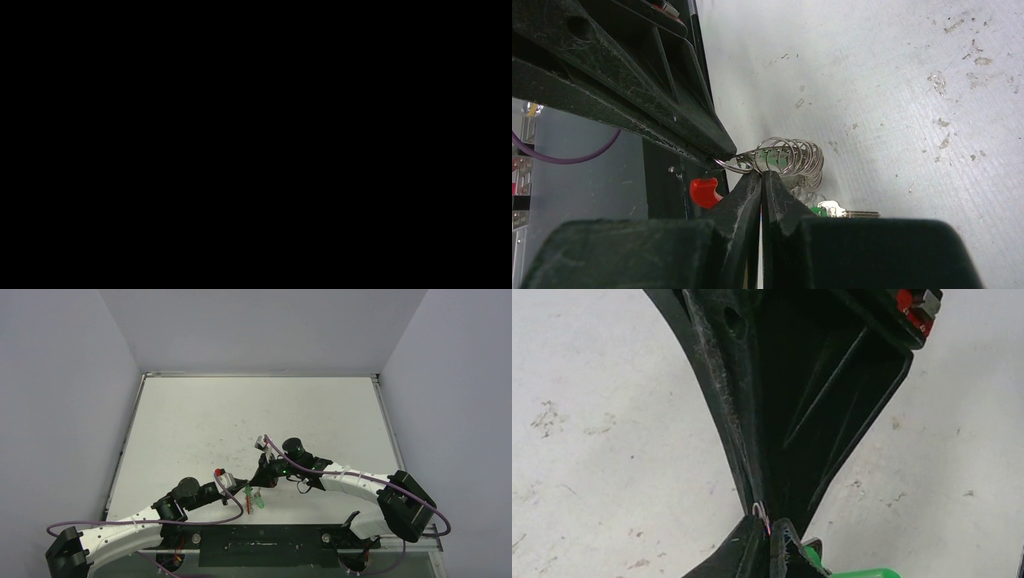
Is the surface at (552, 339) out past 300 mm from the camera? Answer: yes
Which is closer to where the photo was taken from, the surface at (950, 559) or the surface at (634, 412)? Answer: the surface at (950, 559)
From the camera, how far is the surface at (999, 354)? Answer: 366 mm
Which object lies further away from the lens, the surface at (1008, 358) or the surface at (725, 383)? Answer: the surface at (1008, 358)
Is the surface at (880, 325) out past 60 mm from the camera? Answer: yes
